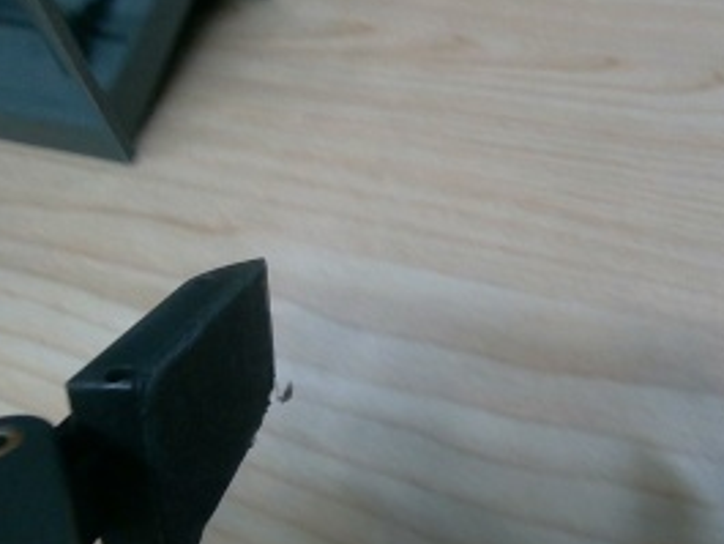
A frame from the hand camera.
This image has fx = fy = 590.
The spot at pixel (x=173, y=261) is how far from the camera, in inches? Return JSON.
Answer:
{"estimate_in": 6.1}
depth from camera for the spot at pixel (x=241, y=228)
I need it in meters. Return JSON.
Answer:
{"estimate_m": 0.158}
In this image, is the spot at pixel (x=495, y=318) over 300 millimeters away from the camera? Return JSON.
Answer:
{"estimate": false}
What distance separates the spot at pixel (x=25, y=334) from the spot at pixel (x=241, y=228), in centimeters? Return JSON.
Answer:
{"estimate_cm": 5.4}
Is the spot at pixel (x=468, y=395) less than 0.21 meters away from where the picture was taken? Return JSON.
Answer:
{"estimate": true}
